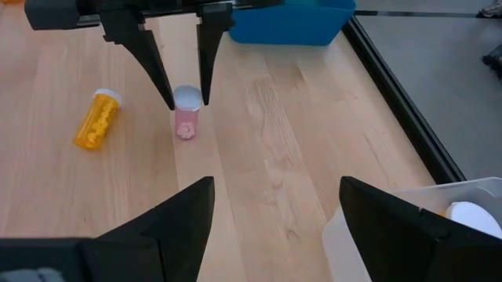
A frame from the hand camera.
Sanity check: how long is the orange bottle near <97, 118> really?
~64mm
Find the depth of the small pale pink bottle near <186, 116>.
~239mm
